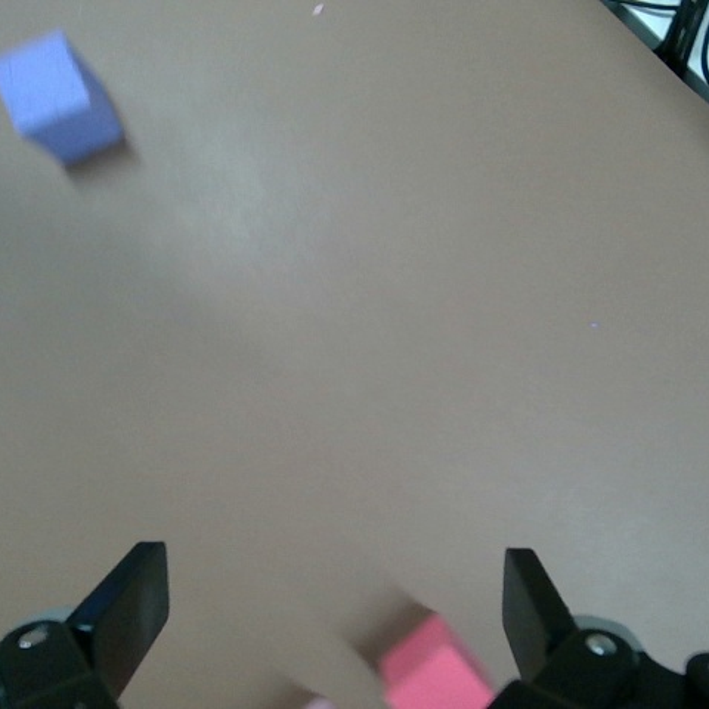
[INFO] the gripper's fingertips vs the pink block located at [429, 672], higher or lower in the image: Higher.
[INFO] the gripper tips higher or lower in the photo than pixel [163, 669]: Higher.
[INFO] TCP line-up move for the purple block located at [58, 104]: Left: 0.225 m, up: 0.231 m.
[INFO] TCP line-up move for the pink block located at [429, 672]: Right: 0.049 m, down: 0.174 m.
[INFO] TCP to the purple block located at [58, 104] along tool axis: 0.281 m.
